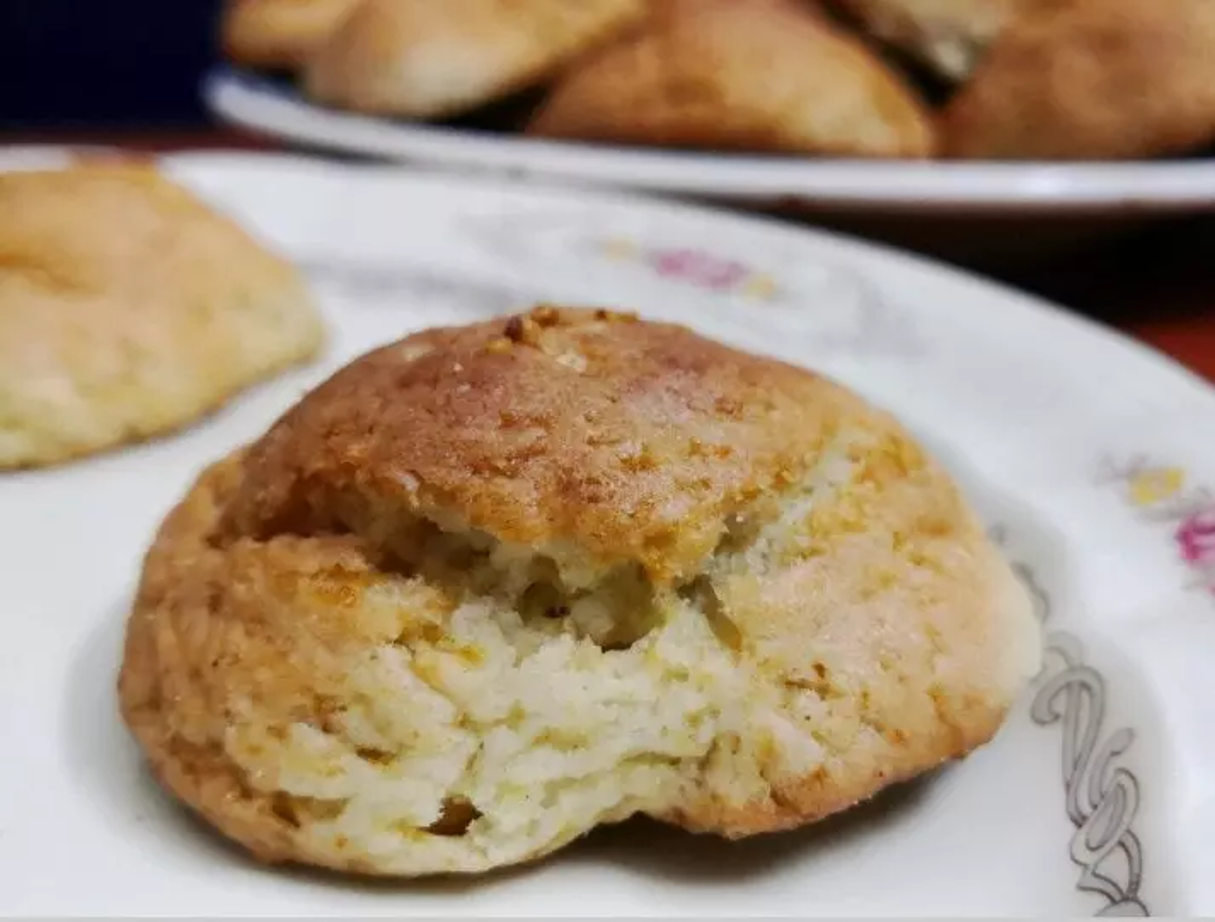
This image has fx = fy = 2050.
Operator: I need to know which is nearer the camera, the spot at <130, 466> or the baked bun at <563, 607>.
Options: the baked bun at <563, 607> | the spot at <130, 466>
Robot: the baked bun at <563, 607>
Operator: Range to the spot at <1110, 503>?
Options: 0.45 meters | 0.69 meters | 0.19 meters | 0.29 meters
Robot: 0.19 meters
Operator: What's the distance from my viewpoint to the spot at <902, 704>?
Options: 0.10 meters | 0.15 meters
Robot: 0.15 meters
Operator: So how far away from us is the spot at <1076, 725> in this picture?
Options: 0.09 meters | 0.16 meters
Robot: 0.16 meters
